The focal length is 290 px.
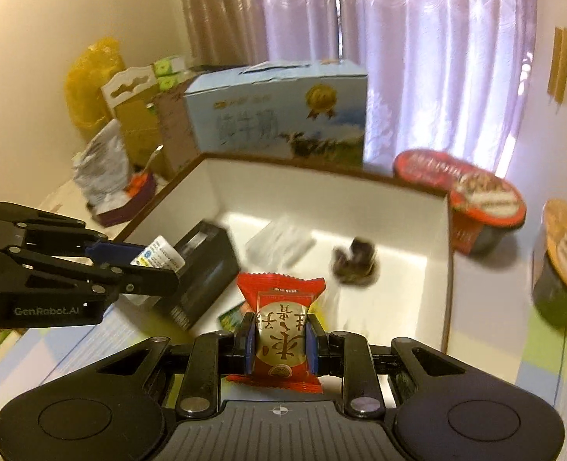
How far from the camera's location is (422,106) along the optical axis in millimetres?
1063

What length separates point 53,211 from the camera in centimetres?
110.7

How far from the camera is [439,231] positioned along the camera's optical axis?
1.011 ft

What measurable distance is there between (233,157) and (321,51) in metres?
1.073

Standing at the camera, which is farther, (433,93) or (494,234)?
(433,93)

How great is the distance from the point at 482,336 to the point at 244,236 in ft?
1.162

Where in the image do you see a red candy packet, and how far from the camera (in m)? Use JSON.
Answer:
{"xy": [280, 316], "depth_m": 0.125}

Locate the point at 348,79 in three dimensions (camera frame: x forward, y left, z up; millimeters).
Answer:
(366, -92, 216)

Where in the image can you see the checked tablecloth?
[529,351]

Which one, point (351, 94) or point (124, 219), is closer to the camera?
point (351, 94)

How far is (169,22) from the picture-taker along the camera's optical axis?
4.537ft

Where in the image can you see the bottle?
(160,256)

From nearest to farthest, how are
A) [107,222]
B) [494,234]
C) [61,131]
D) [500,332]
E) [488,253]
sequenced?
[500,332] < [494,234] < [488,253] < [107,222] < [61,131]

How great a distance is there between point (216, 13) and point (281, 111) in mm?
1472

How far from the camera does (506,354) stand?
9.55 inches

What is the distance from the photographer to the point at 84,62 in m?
0.998

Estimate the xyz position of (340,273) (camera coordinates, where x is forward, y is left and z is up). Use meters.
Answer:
(0.336, -0.067, -0.050)

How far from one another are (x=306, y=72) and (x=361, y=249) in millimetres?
266

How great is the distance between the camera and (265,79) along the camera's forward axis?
37.1cm

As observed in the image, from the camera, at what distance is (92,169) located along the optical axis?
3.088 feet
